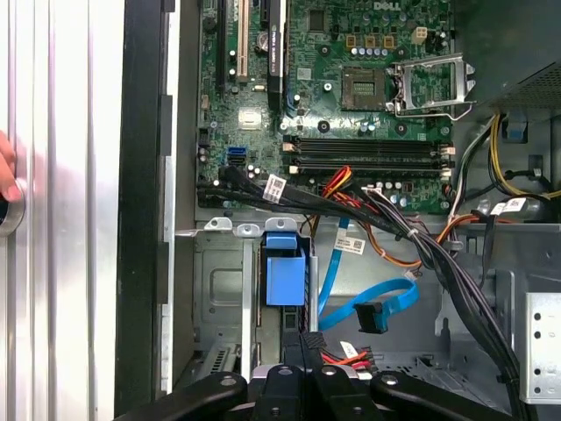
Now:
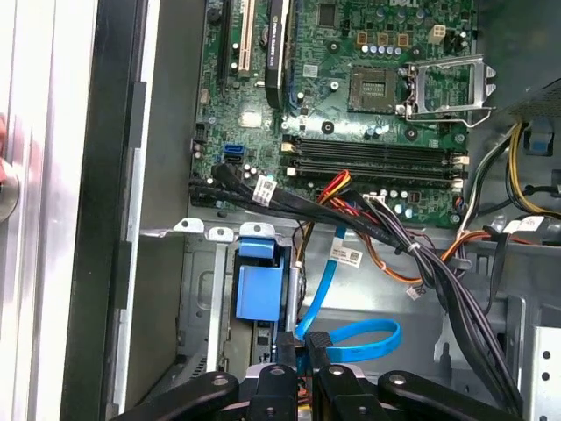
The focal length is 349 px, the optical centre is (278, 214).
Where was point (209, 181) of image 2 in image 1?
[216, 182]
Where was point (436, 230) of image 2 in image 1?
[428, 216]
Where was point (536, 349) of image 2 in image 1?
[528, 312]
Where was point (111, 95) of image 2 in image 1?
[142, 108]
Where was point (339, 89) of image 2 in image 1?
[332, 90]
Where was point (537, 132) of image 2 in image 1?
[513, 122]
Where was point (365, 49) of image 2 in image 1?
[354, 51]
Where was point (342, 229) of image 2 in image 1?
[345, 220]
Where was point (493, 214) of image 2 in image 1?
[479, 198]
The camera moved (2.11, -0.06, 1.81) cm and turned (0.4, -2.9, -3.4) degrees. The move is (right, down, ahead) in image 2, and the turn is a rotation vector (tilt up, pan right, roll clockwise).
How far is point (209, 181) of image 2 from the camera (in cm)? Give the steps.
In image 1: (216, 182)
Lens distortion: small
Without the rotation = (216, 182) rotated by (-0.4, 2.9, 3.4) degrees = (236, 182)
Parallax in x = 236 - 209 = 27 px
Pixels from centre = 236 - 278 = -42 px
Depth = (focal length * move right - pixels from centre * move ahead) / parallax = (349 * 2.11 - (-42) * 1.81) / 27 = (736.39 - (-76.02)) / 27 = 812.41 / 27 = 30.1 cm
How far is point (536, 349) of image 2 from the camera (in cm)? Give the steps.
In image 1: (528, 312)
Lens distortion: small
Without the rotation = (528, 312) rotated by (-0.4, 2.9, 3.4) degrees = (550, 334)
Parallax in y = 334 - 349 = -15 px
Pixels from centre = 334 - 214 = 120 px
Depth = (focal length * move down - pixels from centre * move ahead) / parallax = (349 * (-0.06) - 120 * 1.81) / (-15) = (-20.94 - 217.2) / (-15) = -238.14 / (-15) = 15.9 cm
